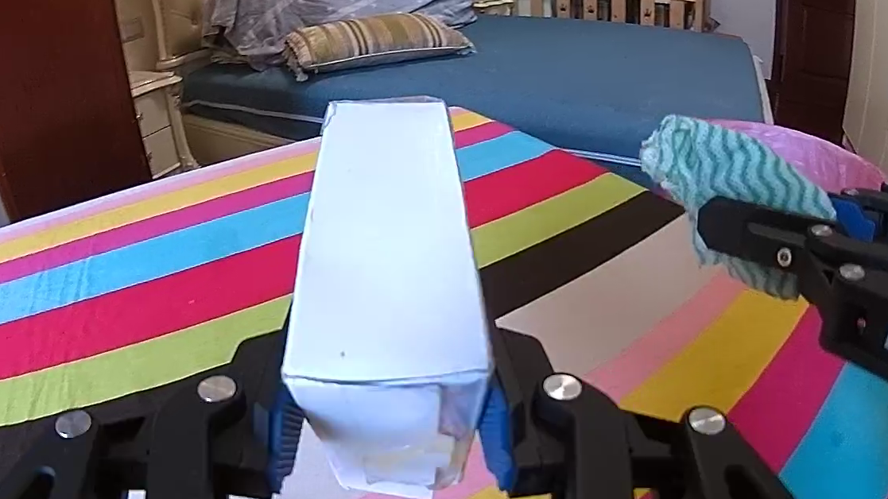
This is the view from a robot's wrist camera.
Operator: the white box seen at 389,350 how wide
[cm] A rough figure will do.
Robot: Somewhere near 4 cm.
Operator: Is the pink bag nearer the camera than the white box seen at 389,350, or is it the reverse?
Robot: Should be the white box.
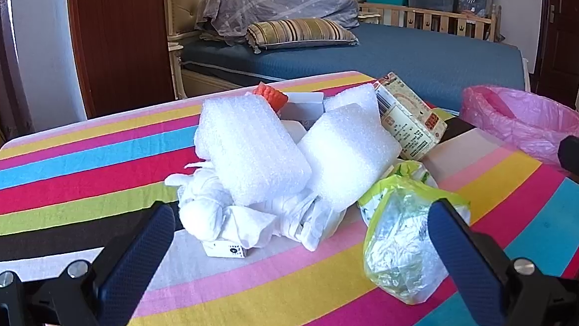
Operator: the white foam block seen at 348,148 how wide
[cm] A rough figure will do.
Robot: Somewhere near 8 cm.
Operator: Is the white foam block seen at 348,148 nearer the camera than the pink bag, or is it the reverse?
Robot: Should be the white foam block.
